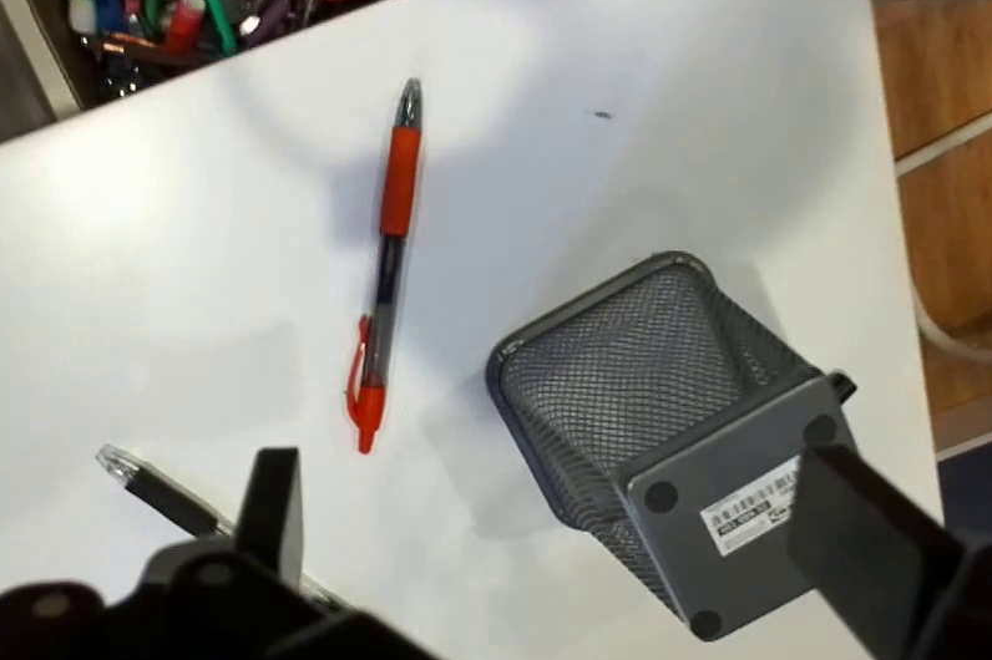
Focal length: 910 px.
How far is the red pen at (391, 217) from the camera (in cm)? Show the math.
Real size ≈ 14.2 cm
Edges: (358, 449), (412, 79)
Apparent size = sqrt((412 - 358)^2 + (449 - 79)^2) = 374 px
Depth = focal length * real size / apparent size = 910 * 14.2 / 374 = 34.6 cm
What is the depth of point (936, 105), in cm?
111.8
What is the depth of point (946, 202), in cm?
116.0
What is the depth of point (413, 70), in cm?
32.6
